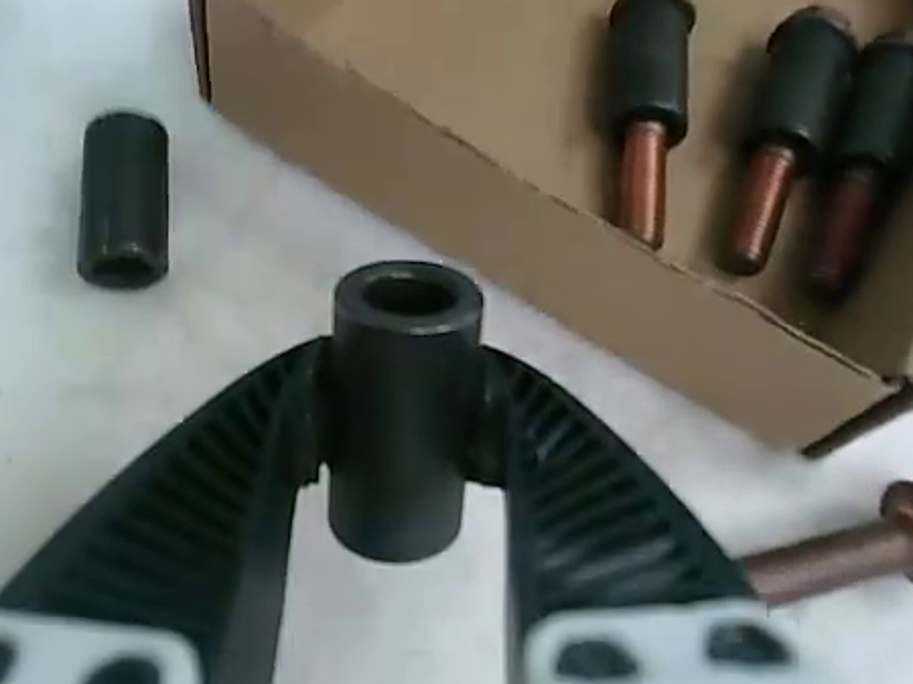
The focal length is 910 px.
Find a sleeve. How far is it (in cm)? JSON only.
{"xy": [406, 441], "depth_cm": 11.7}
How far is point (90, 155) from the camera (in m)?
0.194
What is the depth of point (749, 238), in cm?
20.1
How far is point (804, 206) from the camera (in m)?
0.217
